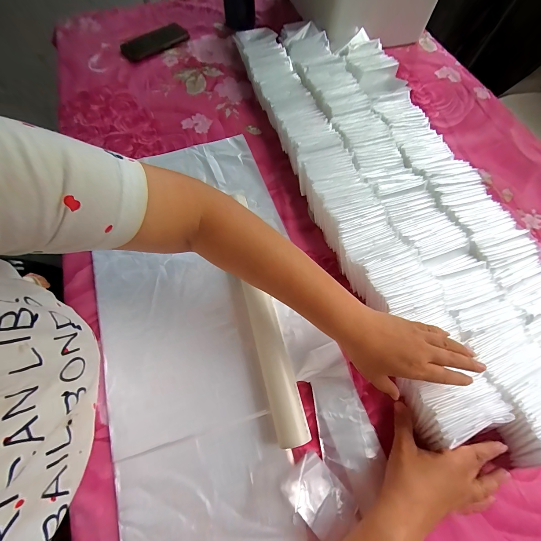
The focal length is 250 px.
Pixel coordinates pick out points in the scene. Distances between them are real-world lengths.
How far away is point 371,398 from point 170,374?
0.275 m

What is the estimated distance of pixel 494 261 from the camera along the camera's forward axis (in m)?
0.369

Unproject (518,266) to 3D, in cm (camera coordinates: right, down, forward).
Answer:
(35.7, -0.6, 36.5)

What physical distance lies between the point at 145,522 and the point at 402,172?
1.948 feet

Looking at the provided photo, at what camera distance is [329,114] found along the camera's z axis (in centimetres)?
47.4

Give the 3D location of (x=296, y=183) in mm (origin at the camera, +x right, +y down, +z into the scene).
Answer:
(49, -164, 480)

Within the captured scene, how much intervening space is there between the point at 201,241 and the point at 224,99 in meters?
0.474

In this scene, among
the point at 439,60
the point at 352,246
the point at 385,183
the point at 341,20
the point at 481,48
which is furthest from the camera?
the point at 481,48

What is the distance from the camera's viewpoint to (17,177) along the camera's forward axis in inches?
5.62

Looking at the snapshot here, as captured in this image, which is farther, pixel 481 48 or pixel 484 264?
pixel 481 48

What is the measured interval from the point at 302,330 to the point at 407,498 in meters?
0.203

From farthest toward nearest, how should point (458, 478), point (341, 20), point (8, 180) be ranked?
point (341, 20) → point (458, 478) → point (8, 180)

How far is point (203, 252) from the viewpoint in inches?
9.65

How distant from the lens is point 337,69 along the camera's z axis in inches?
20.17

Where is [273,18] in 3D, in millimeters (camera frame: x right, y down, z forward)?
(7, -636, 639)

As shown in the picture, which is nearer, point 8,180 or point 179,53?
point 8,180

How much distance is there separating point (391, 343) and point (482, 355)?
0.151m

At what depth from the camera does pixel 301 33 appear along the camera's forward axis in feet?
1.783

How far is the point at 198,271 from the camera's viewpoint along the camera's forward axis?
0.400 metres

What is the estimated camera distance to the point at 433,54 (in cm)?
62.1

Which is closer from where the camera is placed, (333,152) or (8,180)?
(8,180)

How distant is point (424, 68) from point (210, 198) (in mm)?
702

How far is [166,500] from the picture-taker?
0.291m
